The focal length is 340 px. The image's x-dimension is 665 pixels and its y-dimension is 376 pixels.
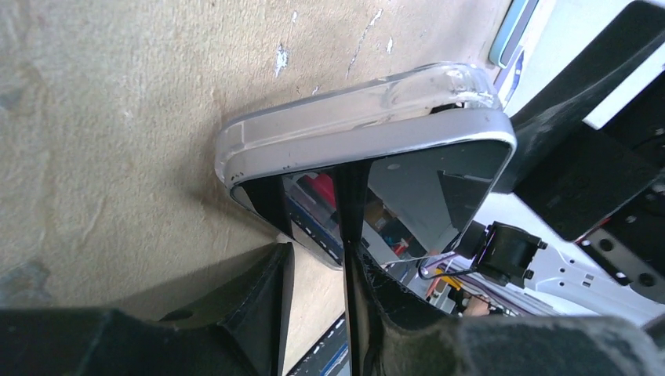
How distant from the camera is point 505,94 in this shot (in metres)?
0.516

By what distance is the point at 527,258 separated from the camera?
0.479m

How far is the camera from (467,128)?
0.283 ft

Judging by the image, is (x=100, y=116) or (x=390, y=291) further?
(x=390, y=291)

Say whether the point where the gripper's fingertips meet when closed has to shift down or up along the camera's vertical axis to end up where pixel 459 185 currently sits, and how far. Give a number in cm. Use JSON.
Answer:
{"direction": "up", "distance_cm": 2.7}

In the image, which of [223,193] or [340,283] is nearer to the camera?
[223,193]

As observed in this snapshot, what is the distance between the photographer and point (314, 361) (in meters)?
0.287

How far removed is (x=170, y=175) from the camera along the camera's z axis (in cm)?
8.5

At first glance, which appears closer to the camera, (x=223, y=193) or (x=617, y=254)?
(x=223, y=193)

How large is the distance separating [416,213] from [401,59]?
3.37 inches

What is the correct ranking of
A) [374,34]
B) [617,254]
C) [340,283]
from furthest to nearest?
[340,283]
[617,254]
[374,34]

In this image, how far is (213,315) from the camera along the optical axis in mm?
70

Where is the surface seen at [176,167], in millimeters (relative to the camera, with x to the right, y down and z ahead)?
(-41, -6, 86)

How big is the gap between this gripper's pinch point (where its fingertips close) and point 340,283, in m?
0.116

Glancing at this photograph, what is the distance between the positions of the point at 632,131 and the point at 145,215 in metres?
0.208

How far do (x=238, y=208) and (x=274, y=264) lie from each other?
0.023 m

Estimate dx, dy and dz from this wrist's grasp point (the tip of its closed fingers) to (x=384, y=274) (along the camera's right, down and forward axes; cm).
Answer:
(2.2, 0.0, -4.6)

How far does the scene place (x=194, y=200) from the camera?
0.096m

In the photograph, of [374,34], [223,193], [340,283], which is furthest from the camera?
[340,283]

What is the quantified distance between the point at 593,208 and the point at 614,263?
0.028 m

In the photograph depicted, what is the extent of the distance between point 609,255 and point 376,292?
14.1 centimetres

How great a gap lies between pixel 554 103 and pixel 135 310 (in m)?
0.171

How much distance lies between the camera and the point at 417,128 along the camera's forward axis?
8.8 centimetres

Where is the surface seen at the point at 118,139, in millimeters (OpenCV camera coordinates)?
(-46, -11, 70)

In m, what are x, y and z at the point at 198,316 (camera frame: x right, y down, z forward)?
(-0.028, 0.025, 0.068)

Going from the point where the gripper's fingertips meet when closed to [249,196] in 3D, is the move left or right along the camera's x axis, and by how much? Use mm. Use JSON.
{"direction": "left", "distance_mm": 18}

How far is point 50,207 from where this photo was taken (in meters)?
0.066
